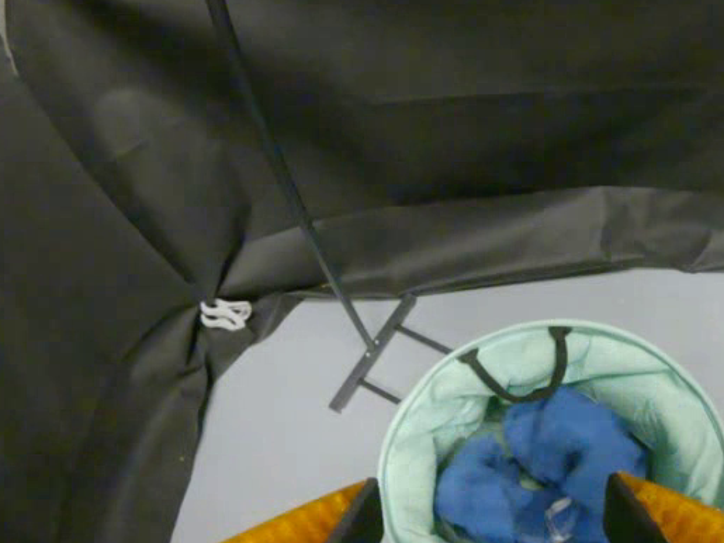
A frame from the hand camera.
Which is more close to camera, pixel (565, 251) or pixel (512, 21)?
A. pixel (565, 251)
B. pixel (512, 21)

B.

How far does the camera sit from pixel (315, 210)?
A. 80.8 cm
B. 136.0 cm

A.

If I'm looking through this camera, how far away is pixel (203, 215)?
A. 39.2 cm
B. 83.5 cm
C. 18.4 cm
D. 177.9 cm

B.

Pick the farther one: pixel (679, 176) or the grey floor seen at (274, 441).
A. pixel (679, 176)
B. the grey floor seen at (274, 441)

B.

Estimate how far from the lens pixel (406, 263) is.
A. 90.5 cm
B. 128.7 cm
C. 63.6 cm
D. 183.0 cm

A.

